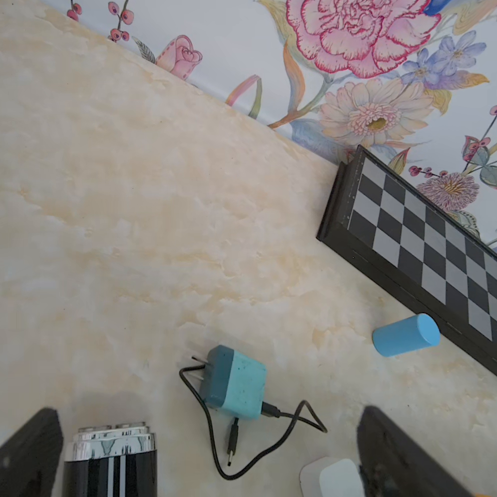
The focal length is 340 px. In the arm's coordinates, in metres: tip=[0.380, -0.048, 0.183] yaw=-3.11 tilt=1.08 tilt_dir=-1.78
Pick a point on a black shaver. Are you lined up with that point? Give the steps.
Black shaver: pixel (107, 485)
Where the gripper would land if it went straight down: (119, 447)
Offset right in the picture: about -0.005 m
Offset up in the picture: about -0.018 m
Picture right, in the arm's axes = (cos(yaw), sin(yaw)) = (cos(-3.11), sin(-3.11)) = (-1.000, -0.032)
Picture up, in the arm's axes = (-sin(yaw), cos(yaw)) = (0.032, -1.000)
Move = offset right * picture right + offset up * picture up = -0.005 * (-1.000, -0.032) + (-0.018) * (0.032, -1.000) = (0.004, 0.018) m
Goal = tip + move = (0.380, -0.048) + (0.004, 0.018) = (0.384, -0.030) m
Distance to move = sqrt(0.004^2 + 0.018^2) = 0.018 m
Lined up (within 0.02 m)? 0.018 < 0.02, so yes
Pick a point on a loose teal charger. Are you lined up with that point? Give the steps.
Loose teal charger: pixel (234, 382)
Where the gripper would land if it went straight down: (119, 447)
Offset right in the picture: about 0.081 m
Offset up in the picture: about 0.040 m
Picture right, in the arm's axes = (cos(yaw), sin(yaw)) = (cos(-3.11), sin(-3.11)) = (-1.000, -0.032)
Picture up, in the arm's axes = (-sin(yaw), cos(yaw)) = (0.032, -1.000)
Move = offset right * picture right + offset up * picture up = 0.081 * (-1.000, -0.032) + 0.040 * (0.032, -1.000) = (-0.080, -0.043) m
Goal = tip + move = (0.380, -0.048) + (-0.080, -0.043) = (0.300, -0.091) m
Distance to move = sqrt((-0.080)^2 + (-0.043)^2) = 0.091 m
Lined up (within 0.02 m)? 0.091 >= 0.02, so no
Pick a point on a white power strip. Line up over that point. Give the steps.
White power strip: pixel (332, 494)
Where the gripper would land if it went straight down: (119, 447)
Offset right in the picture: about 0.164 m
Offset up in the picture: about -0.027 m
Picture right, in the arm's axes = (cos(yaw), sin(yaw)) = (cos(-3.11), sin(-3.11)) = (-1.000, -0.032)
Picture up, in the arm's axes = (-sin(yaw), cos(yaw)) = (0.032, -1.000)
Move = offset right * picture right + offset up * picture up = 0.164 * (-1.000, -0.032) + (-0.027) * (0.032, -1.000) = (-0.165, 0.022) m
Goal = tip + move = (0.380, -0.048) + (-0.165, 0.022) = (0.215, -0.026) m
Distance to move = sqrt((-0.165)^2 + 0.022^2) = 0.166 m
Lined up already (within 0.02 m)? 0.166 >= 0.02, so no
